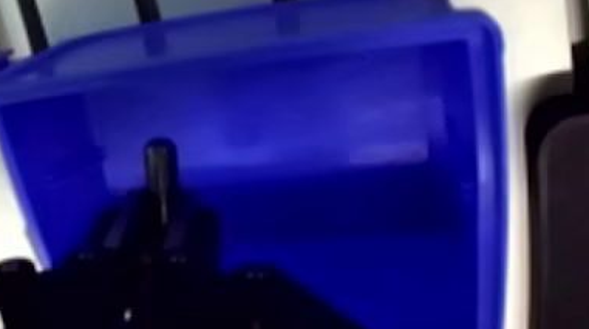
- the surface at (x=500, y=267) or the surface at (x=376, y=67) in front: the surface at (x=500, y=267)
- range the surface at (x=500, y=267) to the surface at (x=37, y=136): 6.4 inches
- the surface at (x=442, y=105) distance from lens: 7.8 inches
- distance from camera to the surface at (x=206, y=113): 8.4 inches
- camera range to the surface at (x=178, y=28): 7.1 inches
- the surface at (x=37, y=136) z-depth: 8.0 inches
